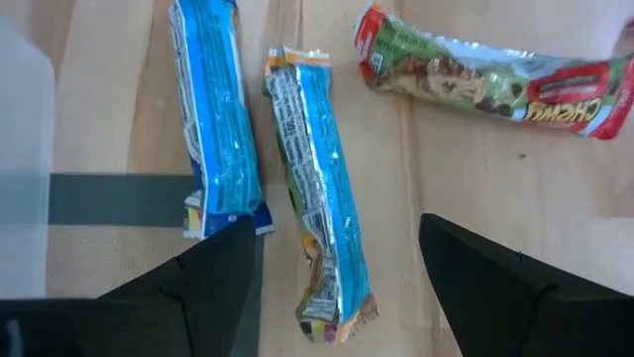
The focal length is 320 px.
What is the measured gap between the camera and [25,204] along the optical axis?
153 mm

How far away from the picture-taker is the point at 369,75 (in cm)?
16.1

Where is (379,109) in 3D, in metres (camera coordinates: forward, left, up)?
(0.163, -0.033, 0.034)

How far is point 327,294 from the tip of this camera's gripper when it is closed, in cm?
2.7

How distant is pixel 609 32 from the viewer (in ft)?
0.561

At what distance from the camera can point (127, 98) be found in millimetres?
167

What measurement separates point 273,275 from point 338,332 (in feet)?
0.126

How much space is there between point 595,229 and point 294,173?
0.461 feet

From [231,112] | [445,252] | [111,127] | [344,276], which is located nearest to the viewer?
[445,252]

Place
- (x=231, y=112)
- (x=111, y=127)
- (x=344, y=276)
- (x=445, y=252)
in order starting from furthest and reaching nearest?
(x=111, y=127), (x=231, y=112), (x=344, y=276), (x=445, y=252)

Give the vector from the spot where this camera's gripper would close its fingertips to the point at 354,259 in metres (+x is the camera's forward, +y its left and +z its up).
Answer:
(0.015, -0.005, -0.013)

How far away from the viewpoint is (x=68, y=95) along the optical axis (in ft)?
0.551

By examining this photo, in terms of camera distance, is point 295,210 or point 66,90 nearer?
point 295,210

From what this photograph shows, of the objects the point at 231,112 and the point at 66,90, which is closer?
the point at 231,112

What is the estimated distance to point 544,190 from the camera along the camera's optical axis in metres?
0.151

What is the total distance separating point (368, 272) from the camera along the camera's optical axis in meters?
0.144

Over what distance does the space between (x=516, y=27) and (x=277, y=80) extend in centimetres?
13.5

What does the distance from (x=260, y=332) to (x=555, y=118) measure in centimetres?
16.3

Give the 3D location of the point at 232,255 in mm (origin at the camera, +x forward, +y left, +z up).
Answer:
(81, 21, -20)

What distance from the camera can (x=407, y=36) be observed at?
14.5 centimetres

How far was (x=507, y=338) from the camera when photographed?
67mm

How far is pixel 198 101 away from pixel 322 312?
0.331 ft

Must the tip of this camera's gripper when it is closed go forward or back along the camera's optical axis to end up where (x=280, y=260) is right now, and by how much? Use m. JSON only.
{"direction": "forward", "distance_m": 0.037}

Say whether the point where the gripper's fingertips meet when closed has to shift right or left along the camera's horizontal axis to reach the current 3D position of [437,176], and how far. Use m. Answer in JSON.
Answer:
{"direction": "right", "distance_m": 0.048}

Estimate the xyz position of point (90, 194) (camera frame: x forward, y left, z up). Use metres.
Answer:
(0.155, 0.108, -0.008)

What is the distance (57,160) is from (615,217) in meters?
0.269
